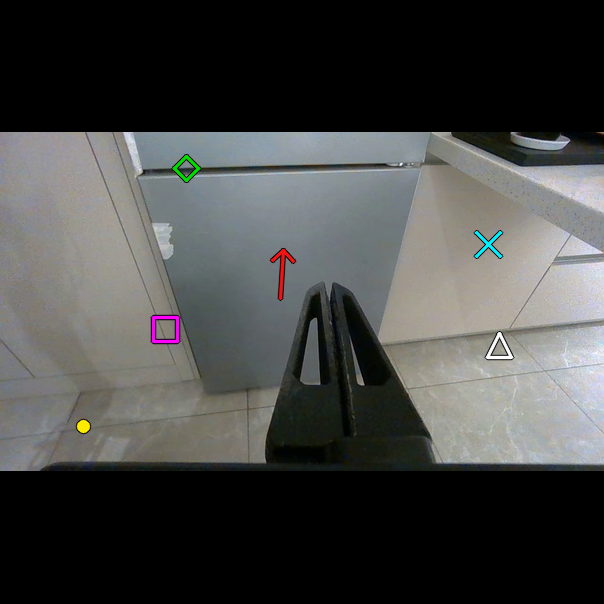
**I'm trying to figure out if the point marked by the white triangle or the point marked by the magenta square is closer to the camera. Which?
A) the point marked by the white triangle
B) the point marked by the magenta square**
B)

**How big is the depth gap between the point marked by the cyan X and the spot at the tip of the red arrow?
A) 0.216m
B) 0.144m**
A)

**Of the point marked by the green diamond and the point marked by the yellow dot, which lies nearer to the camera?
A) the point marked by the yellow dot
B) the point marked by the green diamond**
B)

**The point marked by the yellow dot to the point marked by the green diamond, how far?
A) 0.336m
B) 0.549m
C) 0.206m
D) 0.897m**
D)

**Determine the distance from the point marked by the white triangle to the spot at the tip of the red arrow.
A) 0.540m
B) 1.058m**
B)

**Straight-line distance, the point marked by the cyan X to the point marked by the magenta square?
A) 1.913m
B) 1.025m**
B)

